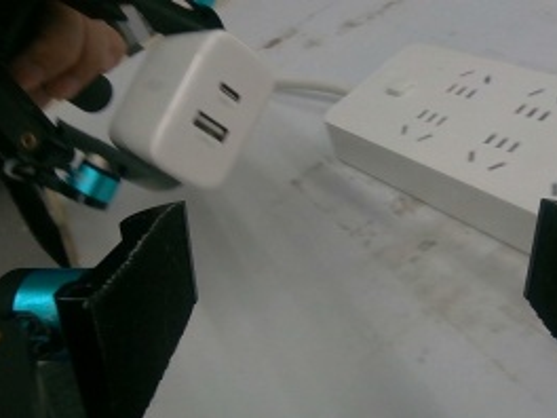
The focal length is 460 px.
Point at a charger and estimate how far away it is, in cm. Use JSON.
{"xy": [199, 91], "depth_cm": 14.7}
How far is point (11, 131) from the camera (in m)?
0.158
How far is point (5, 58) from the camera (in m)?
0.176
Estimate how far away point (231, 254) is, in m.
0.265
